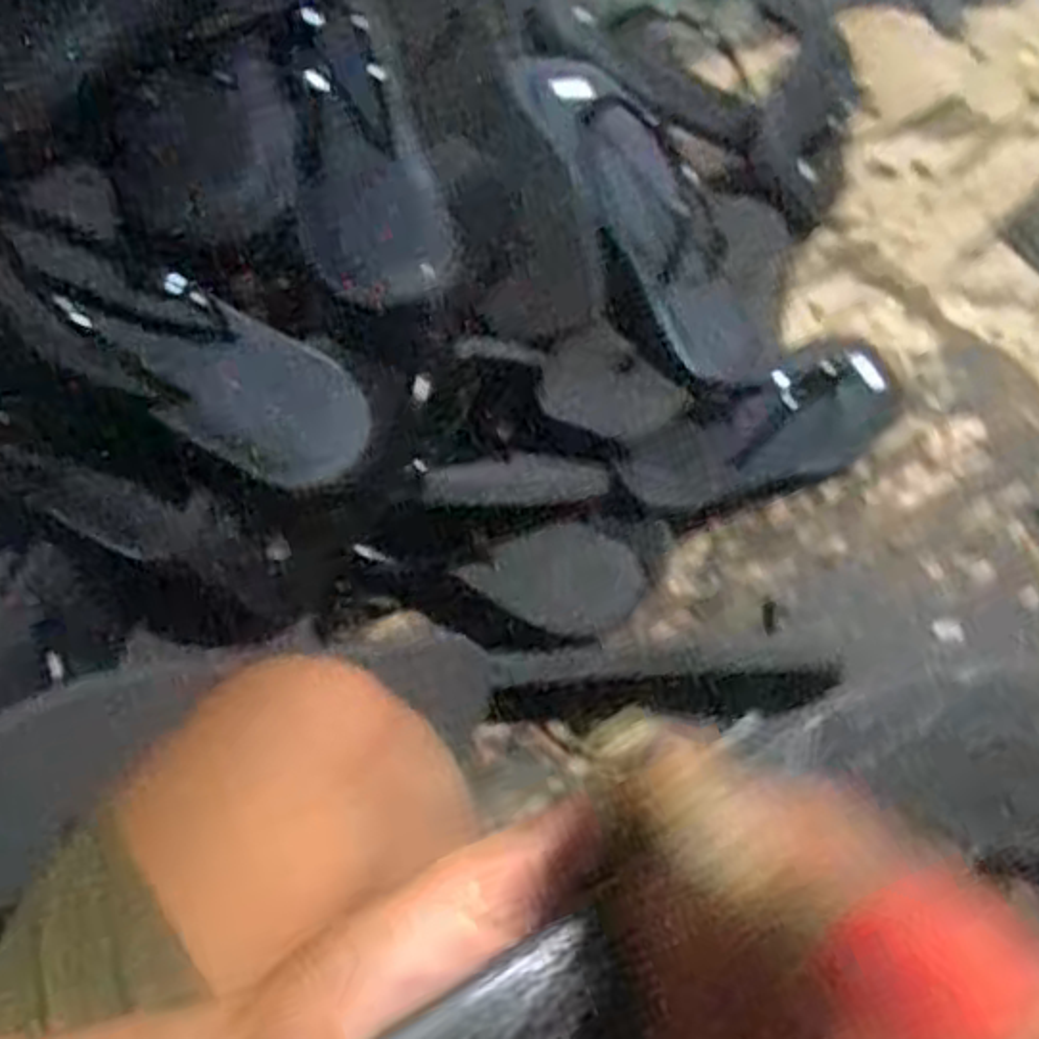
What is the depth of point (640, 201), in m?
0.723
